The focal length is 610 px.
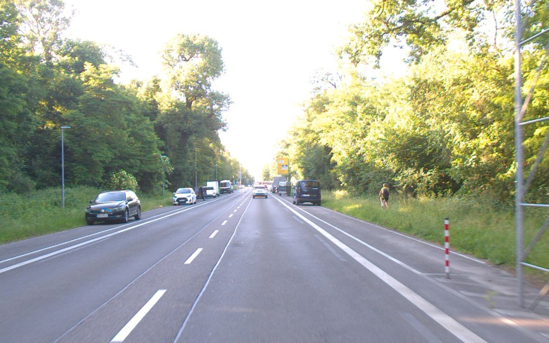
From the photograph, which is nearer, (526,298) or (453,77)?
(526,298)

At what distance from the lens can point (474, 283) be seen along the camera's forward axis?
9.88 metres

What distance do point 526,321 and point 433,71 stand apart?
86.5 ft

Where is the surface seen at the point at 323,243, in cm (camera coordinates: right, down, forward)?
(130, 182, 1603)

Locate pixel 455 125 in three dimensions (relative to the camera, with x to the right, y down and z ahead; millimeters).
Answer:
(8716, -2106, 29188)

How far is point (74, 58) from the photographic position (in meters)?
61.7

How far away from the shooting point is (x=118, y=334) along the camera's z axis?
6.27m

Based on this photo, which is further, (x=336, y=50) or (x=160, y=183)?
(x=160, y=183)

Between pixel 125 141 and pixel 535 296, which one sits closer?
pixel 535 296

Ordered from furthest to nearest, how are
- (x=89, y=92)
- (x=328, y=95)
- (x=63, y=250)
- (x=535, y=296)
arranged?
(x=328, y=95)
(x=89, y=92)
(x=63, y=250)
(x=535, y=296)

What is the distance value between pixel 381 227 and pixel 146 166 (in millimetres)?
45059

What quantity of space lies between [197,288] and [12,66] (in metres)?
37.7

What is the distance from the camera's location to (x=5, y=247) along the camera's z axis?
17.9 metres

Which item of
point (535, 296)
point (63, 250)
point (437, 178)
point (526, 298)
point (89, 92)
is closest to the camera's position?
point (526, 298)

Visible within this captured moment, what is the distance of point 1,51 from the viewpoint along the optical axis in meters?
36.8

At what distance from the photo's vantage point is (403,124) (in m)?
38.8

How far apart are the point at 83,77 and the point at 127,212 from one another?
27.2 metres

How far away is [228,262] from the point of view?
11905 millimetres

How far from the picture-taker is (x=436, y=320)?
697 cm

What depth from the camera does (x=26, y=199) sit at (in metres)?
37.9

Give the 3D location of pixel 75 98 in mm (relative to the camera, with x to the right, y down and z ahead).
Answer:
(-18118, -6322, 55294)

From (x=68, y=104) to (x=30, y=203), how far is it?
77.2 ft

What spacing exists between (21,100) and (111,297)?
31924 mm
